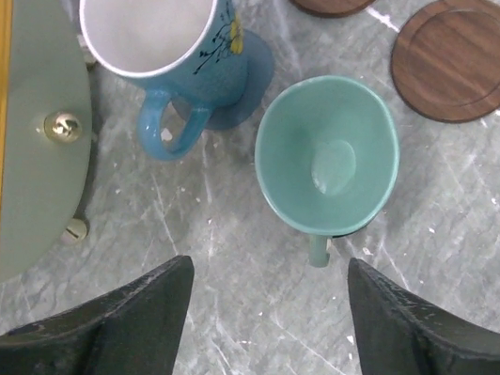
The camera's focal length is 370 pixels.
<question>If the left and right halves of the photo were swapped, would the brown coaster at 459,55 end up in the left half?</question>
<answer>Yes</answer>
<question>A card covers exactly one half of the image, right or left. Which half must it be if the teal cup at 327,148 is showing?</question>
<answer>Left</answer>
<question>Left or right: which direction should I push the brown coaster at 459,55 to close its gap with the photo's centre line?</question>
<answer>Left</answer>
